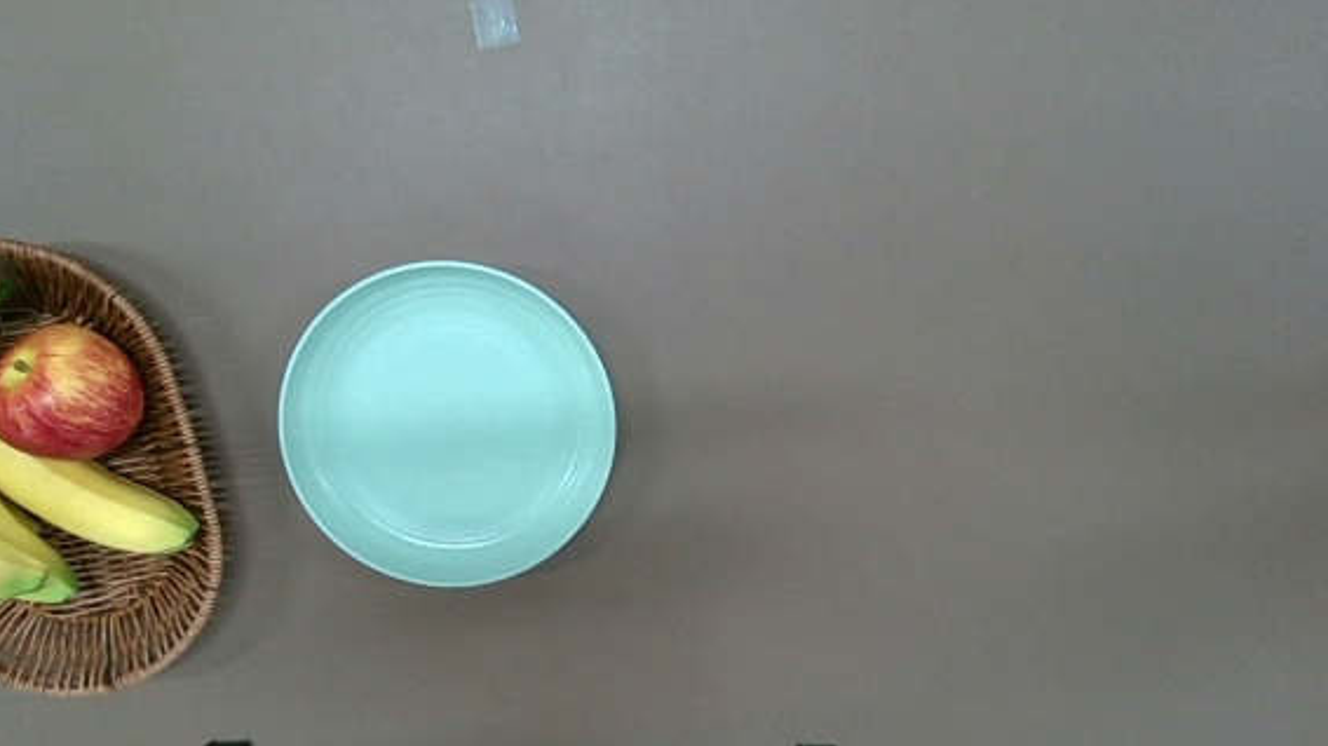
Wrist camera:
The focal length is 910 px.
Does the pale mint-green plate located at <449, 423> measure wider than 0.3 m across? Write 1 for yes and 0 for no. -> 0
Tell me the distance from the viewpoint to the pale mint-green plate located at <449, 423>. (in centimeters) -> 55.7 cm
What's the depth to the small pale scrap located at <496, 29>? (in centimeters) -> 51.2 cm
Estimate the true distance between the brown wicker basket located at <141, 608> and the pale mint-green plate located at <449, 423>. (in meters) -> 0.229 m
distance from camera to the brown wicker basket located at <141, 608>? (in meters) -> 0.570 m
